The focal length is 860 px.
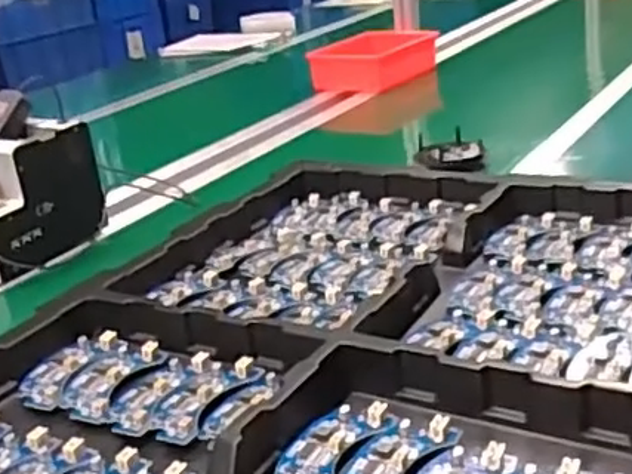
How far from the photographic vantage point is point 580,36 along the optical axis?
269.4cm

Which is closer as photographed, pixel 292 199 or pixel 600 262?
pixel 600 262

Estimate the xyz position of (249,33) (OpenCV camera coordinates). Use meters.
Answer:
(-0.184, -0.561, 2.381)

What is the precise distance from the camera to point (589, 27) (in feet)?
8.920

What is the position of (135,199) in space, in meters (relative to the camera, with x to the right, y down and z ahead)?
(-0.231, -0.048, 1.105)

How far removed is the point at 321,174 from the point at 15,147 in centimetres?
45.5

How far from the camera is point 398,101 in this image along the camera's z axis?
5.733ft

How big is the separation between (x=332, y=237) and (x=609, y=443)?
0.259m

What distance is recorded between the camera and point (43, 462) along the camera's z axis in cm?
37.0

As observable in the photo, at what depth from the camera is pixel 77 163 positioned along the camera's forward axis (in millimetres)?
985

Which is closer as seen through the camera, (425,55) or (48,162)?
(48,162)

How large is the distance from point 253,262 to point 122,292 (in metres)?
0.089

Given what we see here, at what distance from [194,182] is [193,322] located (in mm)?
782

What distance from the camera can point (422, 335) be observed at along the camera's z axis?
43.5cm

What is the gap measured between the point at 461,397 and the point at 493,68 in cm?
242.7

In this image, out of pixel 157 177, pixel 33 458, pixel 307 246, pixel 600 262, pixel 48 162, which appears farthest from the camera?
pixel 157 177

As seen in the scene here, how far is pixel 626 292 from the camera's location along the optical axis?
1.481ft

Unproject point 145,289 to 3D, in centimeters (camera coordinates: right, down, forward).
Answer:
(-10.1, 3.1, 51.1)

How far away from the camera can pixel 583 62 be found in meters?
2.719

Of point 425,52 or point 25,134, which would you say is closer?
point 25,134

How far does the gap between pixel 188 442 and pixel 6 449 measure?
3.25 inches

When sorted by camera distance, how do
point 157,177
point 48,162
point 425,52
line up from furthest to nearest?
point 425,52 > point 157,177 > point 48,162

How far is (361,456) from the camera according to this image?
0.351 m
